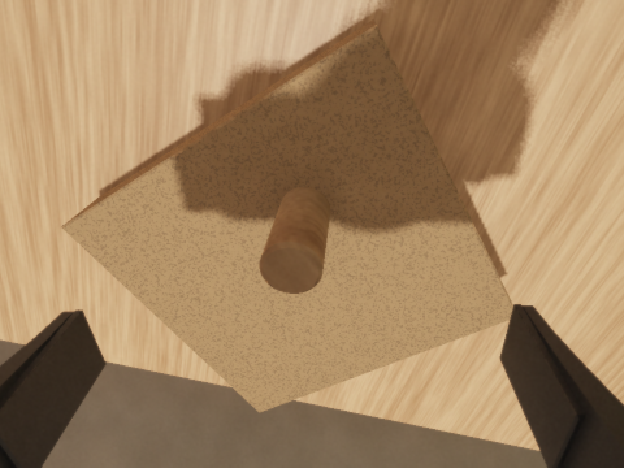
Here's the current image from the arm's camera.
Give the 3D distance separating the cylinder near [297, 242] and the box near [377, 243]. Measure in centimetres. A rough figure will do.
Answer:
The box near [377, 243] lies at a distance from the cylinder near [297, 242] of about 5 centimetres.
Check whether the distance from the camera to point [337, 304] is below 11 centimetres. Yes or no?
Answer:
no
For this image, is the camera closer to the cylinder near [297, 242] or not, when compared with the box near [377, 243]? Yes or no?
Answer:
yes
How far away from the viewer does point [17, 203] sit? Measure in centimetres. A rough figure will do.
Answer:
Looking through the camera, point [17, 203] is about 20 centimetres away.
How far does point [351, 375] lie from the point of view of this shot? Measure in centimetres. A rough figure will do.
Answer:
The estimated depth of point [351, 375] from the camera is 20 centimetres.
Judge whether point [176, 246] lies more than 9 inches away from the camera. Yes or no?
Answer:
no
